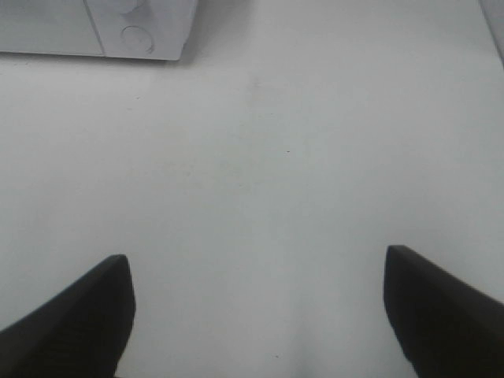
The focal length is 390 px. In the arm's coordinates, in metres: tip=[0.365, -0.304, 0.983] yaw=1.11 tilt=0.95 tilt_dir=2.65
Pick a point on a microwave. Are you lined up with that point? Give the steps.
Microwave: pixel (142, 29)
Spot straight below the gripper: (230, 376)
Gap right in the picture: about -0.109 m
Gap up in the picture: about 0.342 m
Picture right, in the arm's axes = (cos(yaw), sin(yaw)) = (cos(1.11), sin(1.11)) = (0.445, 0.896)
Picture up, in the arm's axes = (-sin(yaw), cos(yaw)) = (-0.896, 0.445)
Move = gap right * picture right + gap up * picture up = -0.109 * (0.445, 0.896) + 0.342 * (-0.896, 0.445) = (-0.355, 0.055) m
New position = tip + move = (0.365, -0.304) + (-0.355, 0.055) = (0.010, -0.249) m
Distance to move = sqrt((-0.355)^2 + 0.055^2) = 0.359 m
Lined up (within 0.02 m)? 0.359 >= 0.02, so no
